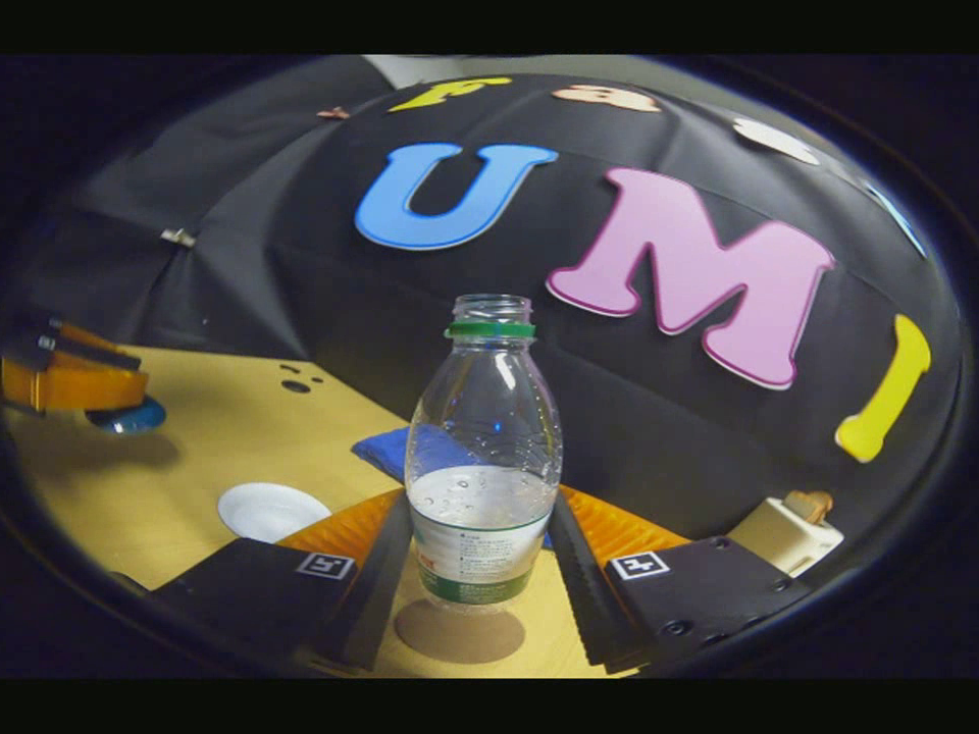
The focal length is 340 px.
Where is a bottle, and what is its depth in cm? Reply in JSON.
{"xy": [481, 477], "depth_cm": 11.2}
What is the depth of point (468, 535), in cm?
11.3
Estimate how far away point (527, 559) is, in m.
0.125
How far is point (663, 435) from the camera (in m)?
0.478
